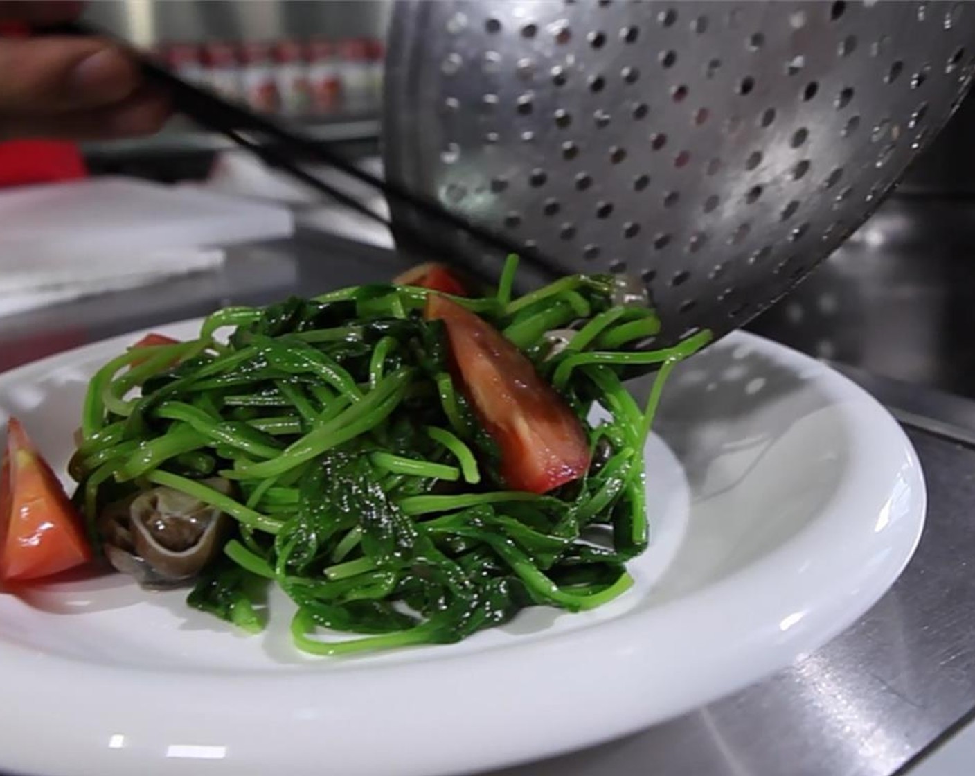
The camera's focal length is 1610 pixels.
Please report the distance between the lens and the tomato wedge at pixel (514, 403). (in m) 0.436 m from the camera.
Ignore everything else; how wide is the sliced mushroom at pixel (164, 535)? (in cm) That'd be about 3.4 cm.
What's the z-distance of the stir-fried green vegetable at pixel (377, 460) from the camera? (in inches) Roughly 17.5 in.
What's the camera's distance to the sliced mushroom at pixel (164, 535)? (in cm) Roughly 43.5 cm from the viewpoint.
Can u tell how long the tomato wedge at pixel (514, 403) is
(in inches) Roughly 2.4 in.
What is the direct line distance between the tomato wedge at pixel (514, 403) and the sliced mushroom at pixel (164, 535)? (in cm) Around 10.1 cm.
